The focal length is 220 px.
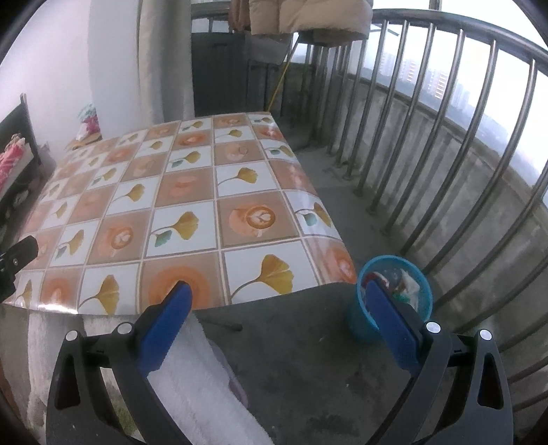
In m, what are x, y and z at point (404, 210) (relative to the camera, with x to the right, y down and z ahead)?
(0.637, -0.059, 0.923)

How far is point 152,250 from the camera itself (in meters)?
0.237

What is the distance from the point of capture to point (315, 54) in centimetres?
128.0

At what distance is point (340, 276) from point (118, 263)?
0.895 feet

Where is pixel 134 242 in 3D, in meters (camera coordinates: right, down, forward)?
(-0.184, 0.026, 0.242)

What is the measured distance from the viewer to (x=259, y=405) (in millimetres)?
431

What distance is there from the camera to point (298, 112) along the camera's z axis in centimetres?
162.4

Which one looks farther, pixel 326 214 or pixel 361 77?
pixel 361 77

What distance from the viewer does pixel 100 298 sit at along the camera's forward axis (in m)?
0.181

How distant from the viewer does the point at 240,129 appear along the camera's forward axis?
50.6 centimetres

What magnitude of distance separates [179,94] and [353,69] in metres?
0.970

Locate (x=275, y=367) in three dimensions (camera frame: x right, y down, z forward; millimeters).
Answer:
(4, 415, 517)

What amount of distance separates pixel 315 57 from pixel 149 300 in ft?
5.926

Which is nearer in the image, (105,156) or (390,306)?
(390,306)

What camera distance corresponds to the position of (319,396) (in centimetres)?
45.6

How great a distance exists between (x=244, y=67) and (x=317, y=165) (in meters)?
0.727

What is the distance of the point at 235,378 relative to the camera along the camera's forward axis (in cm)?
46.6

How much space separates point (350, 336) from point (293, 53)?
1610 mm

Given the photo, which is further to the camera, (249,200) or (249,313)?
(249,313)

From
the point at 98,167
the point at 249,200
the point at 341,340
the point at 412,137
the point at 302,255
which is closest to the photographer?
the point at 302,255

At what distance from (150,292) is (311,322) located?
55.1 cm

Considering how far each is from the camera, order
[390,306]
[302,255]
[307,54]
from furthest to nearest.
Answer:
[307,54], [302,255], [390,306]

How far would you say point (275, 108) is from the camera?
1.555 metres
